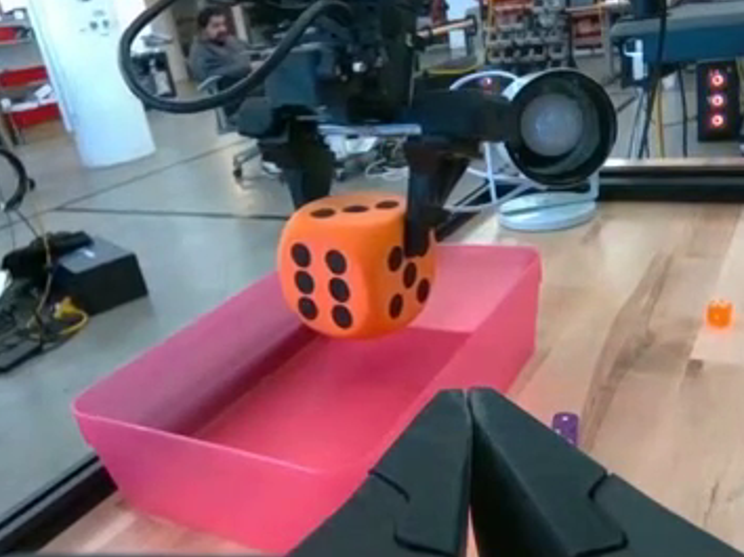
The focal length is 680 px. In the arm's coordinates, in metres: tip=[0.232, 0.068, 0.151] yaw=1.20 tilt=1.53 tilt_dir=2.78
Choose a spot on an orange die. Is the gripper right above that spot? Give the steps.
Orange die: at (354, 265)
Spot straight below the gripper: below the picture
Offset right in the picture: about -0.055 m
Offset up in the picture: about 0.290 m
Picture right, in the arm's axes = (cos(yaw), sin(yaw)) = (cos(1.20), sin(1.20)) = (0.362, 0.932)
Picture up, in the arm's axes = (-sin(yaw), cos(yaw)) = (-0.932, 0.362)
Move = offset right * picture right + offset up * picture up = -0.055 * (0.362, 0.932) + 0.290 * (-0.932, 0.362) = (-0.290, 0.054) m
Goal = tip + move = (0.232, 0.068) + (-0.290, 0.054) = (-0.058, 0.122) m
Distance to move = sqrt((-0.290)^2 + 0.054^2) = 0.295 m
Lined up (within 0.02 m)? 0.295 >= 0.02, so no
